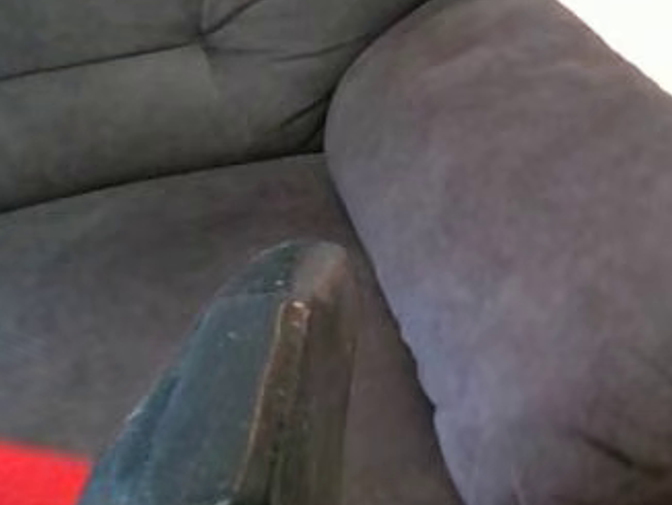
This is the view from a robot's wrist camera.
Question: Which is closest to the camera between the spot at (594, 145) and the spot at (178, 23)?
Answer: the spot at (594, 145)

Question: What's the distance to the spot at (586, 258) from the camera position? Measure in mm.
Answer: about 494mm

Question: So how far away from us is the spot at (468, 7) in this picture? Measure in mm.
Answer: about 847mm

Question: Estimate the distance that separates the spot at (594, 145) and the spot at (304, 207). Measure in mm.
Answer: about 317mm

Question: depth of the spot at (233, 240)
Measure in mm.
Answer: about 774mm

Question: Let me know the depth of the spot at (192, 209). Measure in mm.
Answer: about 839mm

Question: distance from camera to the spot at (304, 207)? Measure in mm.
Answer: about 811mm

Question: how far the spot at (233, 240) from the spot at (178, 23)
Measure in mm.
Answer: about 260mm

